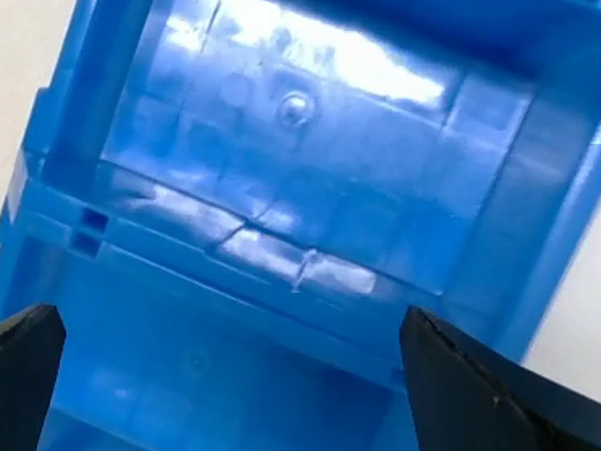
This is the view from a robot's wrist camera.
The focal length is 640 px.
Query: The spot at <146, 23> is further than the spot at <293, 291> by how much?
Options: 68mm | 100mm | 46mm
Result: 100mm
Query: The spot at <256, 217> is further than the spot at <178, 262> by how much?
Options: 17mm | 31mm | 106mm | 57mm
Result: 106mm
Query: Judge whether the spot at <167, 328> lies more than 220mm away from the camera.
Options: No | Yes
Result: Yes
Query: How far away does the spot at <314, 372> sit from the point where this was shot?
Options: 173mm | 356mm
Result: 356mm
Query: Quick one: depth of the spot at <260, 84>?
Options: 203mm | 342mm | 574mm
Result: 342mm
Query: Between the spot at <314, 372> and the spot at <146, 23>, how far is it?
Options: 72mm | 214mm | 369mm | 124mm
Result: 214mm
